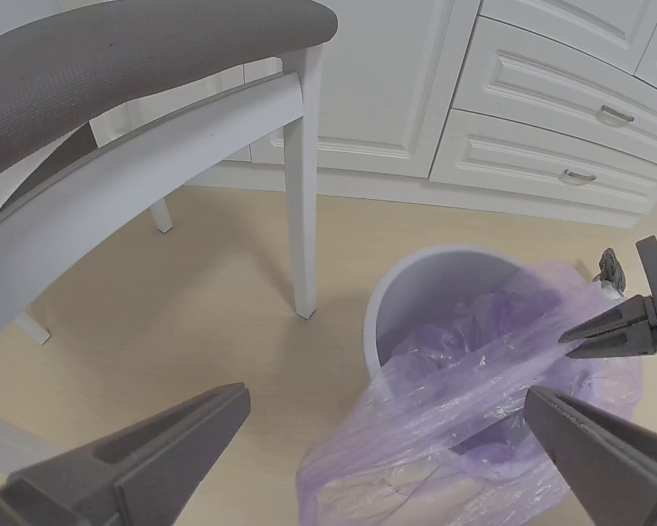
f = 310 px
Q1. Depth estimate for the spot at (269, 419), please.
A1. 16.2 in

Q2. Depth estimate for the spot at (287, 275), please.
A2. 22.8 in

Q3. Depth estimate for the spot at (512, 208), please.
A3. 27.9 in

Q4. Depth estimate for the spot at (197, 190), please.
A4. 28.7 in

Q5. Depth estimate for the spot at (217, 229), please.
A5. 25.5 in

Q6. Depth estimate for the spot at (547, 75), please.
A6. 16.8 in

